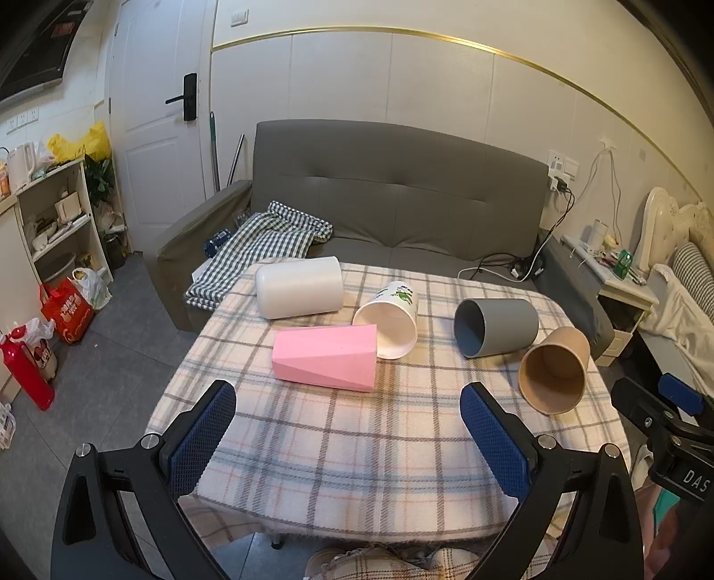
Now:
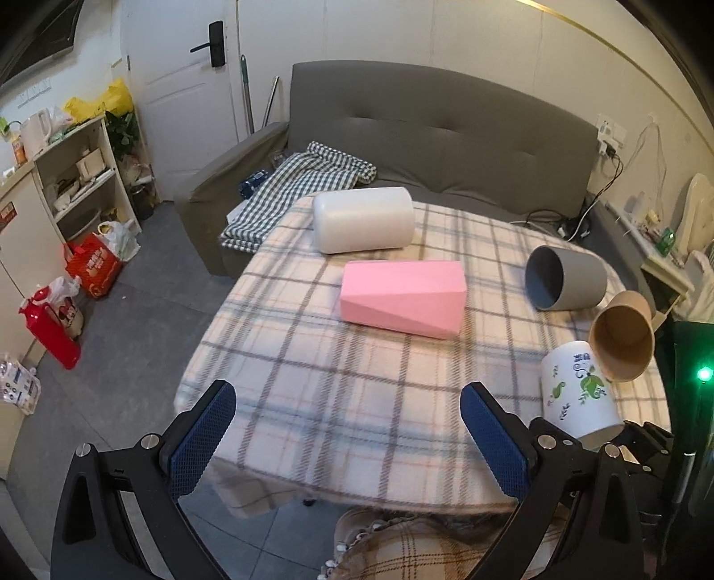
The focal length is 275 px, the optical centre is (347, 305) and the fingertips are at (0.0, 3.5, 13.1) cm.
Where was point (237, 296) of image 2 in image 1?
[193, 356]
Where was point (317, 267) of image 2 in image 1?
[261, 331]
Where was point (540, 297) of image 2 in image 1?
[468, 346]
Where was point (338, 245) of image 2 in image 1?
[278, 312]
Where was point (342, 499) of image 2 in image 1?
[278, 525]
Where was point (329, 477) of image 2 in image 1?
[264, 506]
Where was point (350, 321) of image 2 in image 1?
[283, 379]
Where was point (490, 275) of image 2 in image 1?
[419, 330]
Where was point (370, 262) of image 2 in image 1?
[299, 328]
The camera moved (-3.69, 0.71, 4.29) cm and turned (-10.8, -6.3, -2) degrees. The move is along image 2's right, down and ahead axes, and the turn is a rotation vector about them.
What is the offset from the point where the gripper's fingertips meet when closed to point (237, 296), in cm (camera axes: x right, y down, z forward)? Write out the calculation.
Match in image 1: (193, 356)
Lens distortion: too large to triangulate
Depth ~ 25.8 cm
Right of the camera ~ -10.9 cm
Down from the camera ~ -0.9 cm
From the fingertips = (right, down, depth) - fingertips = (-10.9, -0.9, 25.8) - (0.0, 3.5, 13.1) = (-10.9, -4.4, 12.7) cm
Is that point where the fingertips would close? no
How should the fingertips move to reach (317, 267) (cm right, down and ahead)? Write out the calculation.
Match in image 1: (261, 331)
Lens distortion: too large to triangulate
Depth ~ 28.8 cm
Right of the camera = (x - centre x) * depth / focal length = (317 - 347) * 28.8 / 275 = -3.1 cm
Down from the camera = (y - centre y) * depth / focal length = (267 - 305) * 28.8 / 275 = -4.0 cm
From the fingertips = (right, down, depth) - fingertips = (-3.1, -4.0, 28.8) - (0.0, 3.5, 13.1) = (-3.1, -7.5, 15.7) cm
Is that point where the fingertips would close? no
